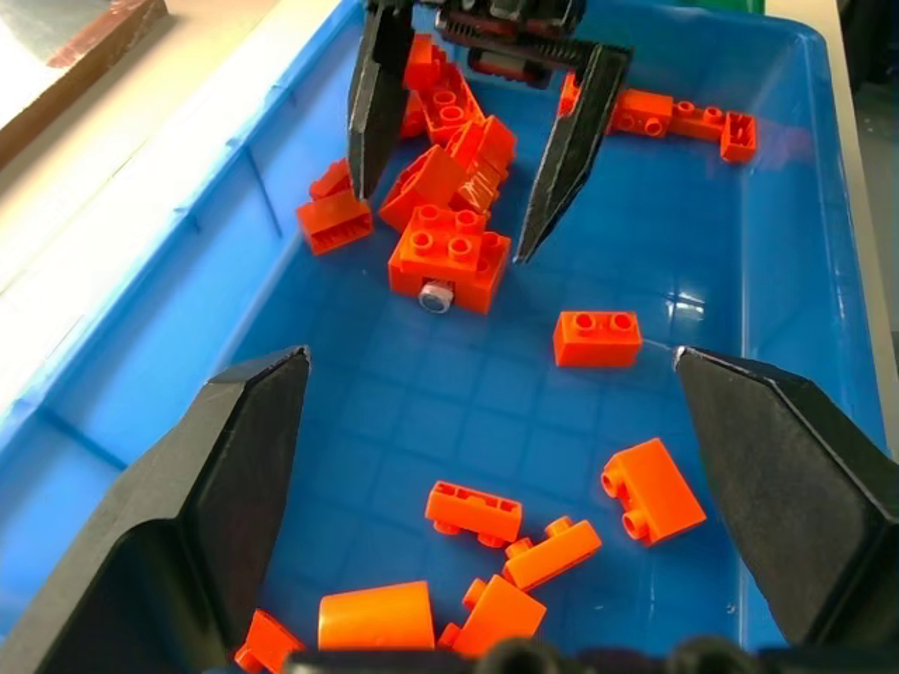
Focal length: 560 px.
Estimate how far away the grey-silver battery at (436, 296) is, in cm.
23.1
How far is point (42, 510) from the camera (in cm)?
15.1
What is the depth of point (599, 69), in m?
0.178
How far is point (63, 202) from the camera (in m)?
0.268
